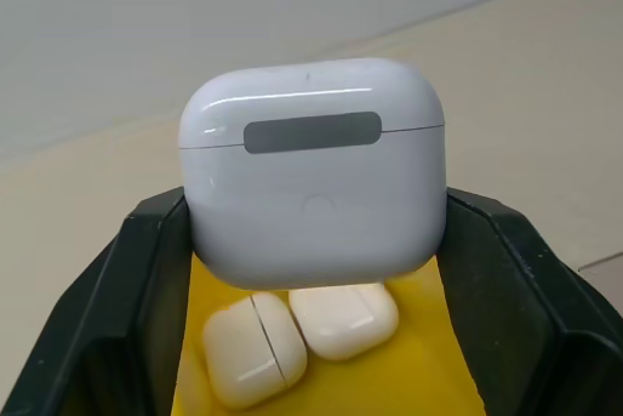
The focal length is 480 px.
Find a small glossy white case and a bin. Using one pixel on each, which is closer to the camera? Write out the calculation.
Small glossy white case: pixel (314, 161), depth ≈ 8.5 cm
Bin: pixel (556, 371), depth ≈ 6.2 cm
Depths: 6.2 < 8.5
Closer: bin
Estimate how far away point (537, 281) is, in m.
0.063
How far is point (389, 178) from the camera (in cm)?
8.5
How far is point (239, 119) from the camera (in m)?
0.084
